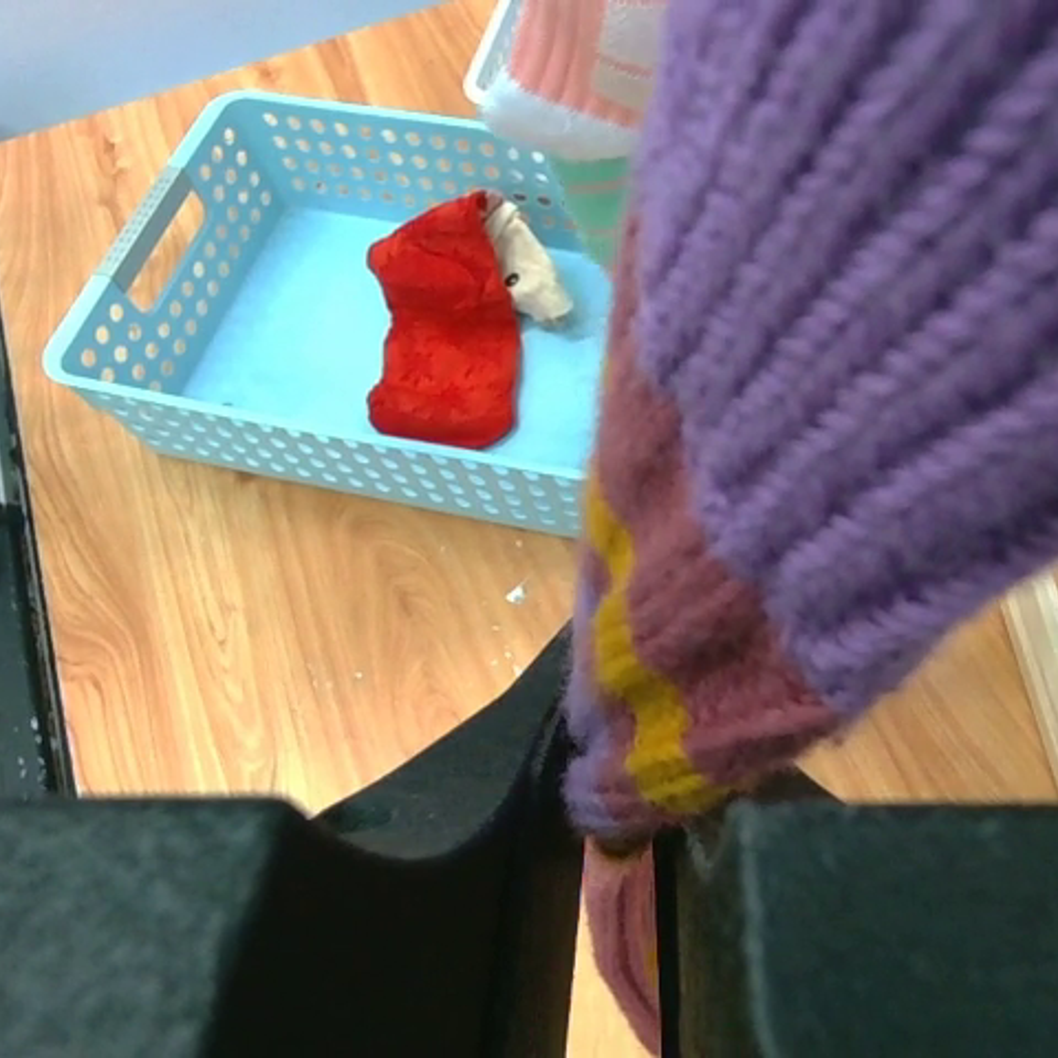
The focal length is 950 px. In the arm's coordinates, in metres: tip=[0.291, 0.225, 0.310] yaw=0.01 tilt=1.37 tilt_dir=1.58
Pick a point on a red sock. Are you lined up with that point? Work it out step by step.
Red sock: pixel (439, 402)
Where the gripper would land if it went straight down: (652, 903)
Offset right in the image ≈ -0.118 m
Offset up in the image ≈ 0.256 m
Image right, in the arm's axes = (cos(yaw), sin(yaw)) = (cos(0.01), sin(0.01)) = (1.000, 0.010)
Image up, in the arm's axes = (-sin(yaw), cos(yaw)) = (-0.010, 1.000)
Move = offset right × image right + offset up × image up = -0.118 × (1.000, 0.010) + 0.256 × (-0.010, 1.000) = (-0.121, 0.255) m
Goal = tip + move = (0.291, 0.225) + (-0.121, 0.255) = (0.170, 0.480) m
Distance to move = √((-0.121)² + 0.255²) = 0.282 m
Lined up (within 0.02 m)? 0.282 ≥ 0.02, so no
